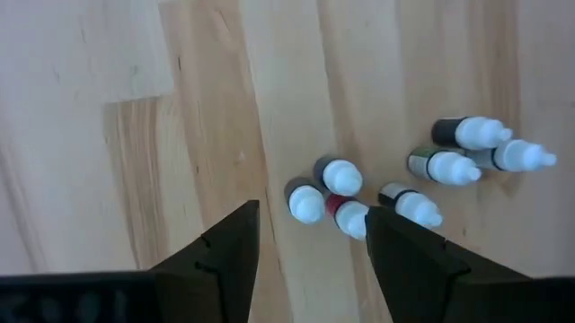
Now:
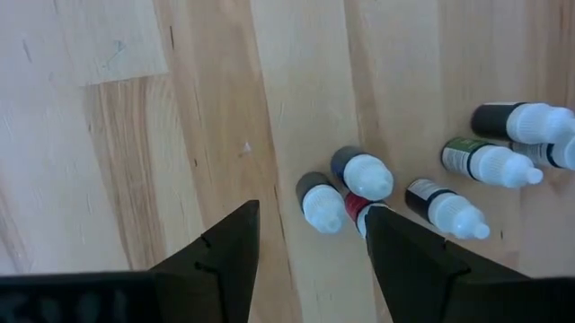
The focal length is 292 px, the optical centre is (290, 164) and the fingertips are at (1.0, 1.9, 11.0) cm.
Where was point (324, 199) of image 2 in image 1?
[307, 197]
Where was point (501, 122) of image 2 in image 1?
[451, 132]
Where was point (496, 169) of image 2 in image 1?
[447, 170]
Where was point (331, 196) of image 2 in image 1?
[312, 194]
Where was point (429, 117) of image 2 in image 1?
[396, 129]
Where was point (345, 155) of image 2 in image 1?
[324, 161]
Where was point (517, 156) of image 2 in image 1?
[463, 159]
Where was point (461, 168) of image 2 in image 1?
[422, 171]
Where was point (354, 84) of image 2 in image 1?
[331, 103]
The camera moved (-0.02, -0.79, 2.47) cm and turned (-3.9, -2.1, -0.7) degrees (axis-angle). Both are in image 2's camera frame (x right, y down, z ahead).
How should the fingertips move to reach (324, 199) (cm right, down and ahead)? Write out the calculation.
Match in image 1: (307, 197)
Lens distortion: small
Corrected for the turn = (307, 197) rotated by (3.9, 2.1, 0.7) degrees = (317, 177)
Disparity in y = 177 - 199 = -22 px
Pixels from centre = 177 - 164 = 13 px
Depth = (focal length · move down - pixels from centre · move ahead) / disparity = (292 · (-0.79) - 13 · 2.47) / (-22) = (-230.68 - 32.11) / (-22) = -262.79 / (-22) = 11.9 cm
Right of the camera = (x - centre x) · depth / focal length = (324 - 290) · 11.9 / 292 = 1.4 cm
Down from the camera = (y - centre y) · depth / focal length = (199 - 164) · 11.9 / 292 = 1.4 cm
Offset = (right, down, depth) - fingertips = (1.4, 1.4, 11.9) - (1.0, 1.9, 11.0) = (0.4, -0.5, 0.9) cm
Is that point where the fingertips would close? maybe
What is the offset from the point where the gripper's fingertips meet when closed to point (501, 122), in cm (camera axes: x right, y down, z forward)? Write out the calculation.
Match in image 1: (451, 132)
Lens distortion: small
Corrected for the turn = (451, 132) rotated by (3.9, 2.1, 0.7) degrees = (467, 113)
Disparity in x = 467 - 501 = -34 px
Pixels from centre = 467 - 290 = 177 px
Depth = (focal length · move right - pixels from centre · move ahead) / disparity = (292 · (-0.02) - 177 · 2.47) / (-34) = (-5.84 - 437.19) / (-34) = -443.03 / (-34) = 13.0 cm
Right of the camera ≈ 9.6 cm
Down from the camera ≈ -1.9 cm
Offset = (right, down, depth) - fingertips = (9.6, -1.9, 13.0) - (1.0, 1.9, 11.0) = (8.6, -3.8, 2.0) cm
Is that point where the fingertips would close? no
